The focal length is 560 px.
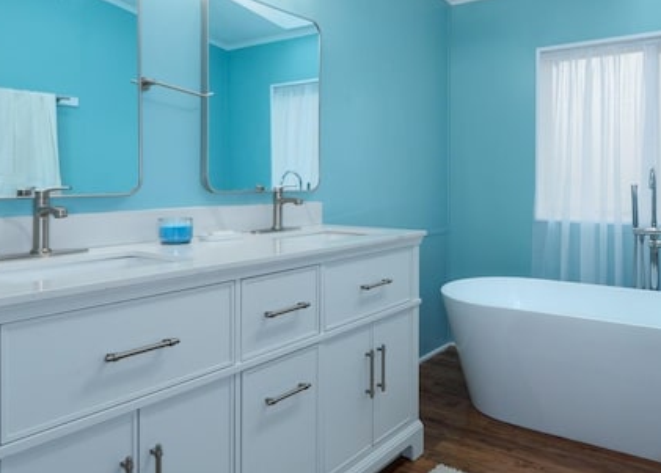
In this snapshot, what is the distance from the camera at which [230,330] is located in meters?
1.52

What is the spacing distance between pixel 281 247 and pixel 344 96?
1.29 meters

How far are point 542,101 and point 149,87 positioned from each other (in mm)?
2410

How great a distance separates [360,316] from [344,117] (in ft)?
4.02

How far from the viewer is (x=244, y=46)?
2.24 metres

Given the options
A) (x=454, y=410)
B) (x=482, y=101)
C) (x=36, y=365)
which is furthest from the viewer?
(x=482, y=101)

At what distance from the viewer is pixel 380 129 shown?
121 inches

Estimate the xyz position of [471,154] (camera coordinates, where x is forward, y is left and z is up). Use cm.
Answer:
(364, -95, 55)

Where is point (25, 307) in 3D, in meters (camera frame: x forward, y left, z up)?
(1.11, 0.56, -0.13)

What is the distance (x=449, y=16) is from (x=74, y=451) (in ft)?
11.1

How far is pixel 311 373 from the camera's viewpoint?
1792mm

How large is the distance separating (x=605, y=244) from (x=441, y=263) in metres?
1.05

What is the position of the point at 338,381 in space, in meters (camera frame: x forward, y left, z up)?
(1.91, -0.03, -0.48)

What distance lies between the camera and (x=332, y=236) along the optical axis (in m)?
2.24

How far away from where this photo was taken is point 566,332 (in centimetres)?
233

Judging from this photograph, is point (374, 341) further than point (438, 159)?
No

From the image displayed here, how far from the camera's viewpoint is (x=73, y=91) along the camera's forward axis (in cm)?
174

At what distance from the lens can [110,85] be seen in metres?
1.84

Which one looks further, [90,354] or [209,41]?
[209,41]

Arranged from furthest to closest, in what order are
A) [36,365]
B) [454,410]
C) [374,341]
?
[454,410] → [374,341] → [36,365]

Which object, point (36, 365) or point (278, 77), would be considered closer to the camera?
point (36, 365)

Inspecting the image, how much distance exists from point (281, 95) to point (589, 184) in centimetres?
192

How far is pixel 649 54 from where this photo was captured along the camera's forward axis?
115 inches
